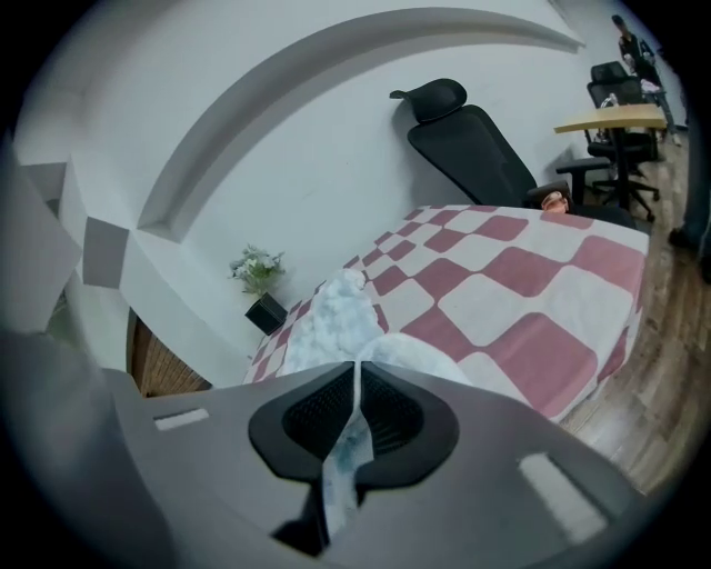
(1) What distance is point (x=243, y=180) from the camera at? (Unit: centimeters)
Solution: Approximately 50.9 centimeters
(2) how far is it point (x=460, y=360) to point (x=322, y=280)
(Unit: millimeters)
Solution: Approximately 611 millimeters
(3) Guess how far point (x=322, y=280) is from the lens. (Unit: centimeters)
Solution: Approximately 69.0 centimeters
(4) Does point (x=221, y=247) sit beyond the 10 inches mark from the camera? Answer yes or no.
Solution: Yes
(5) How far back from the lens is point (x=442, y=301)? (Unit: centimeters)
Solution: Approximately 20.1 centimeters
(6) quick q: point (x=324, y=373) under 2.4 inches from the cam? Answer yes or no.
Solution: No
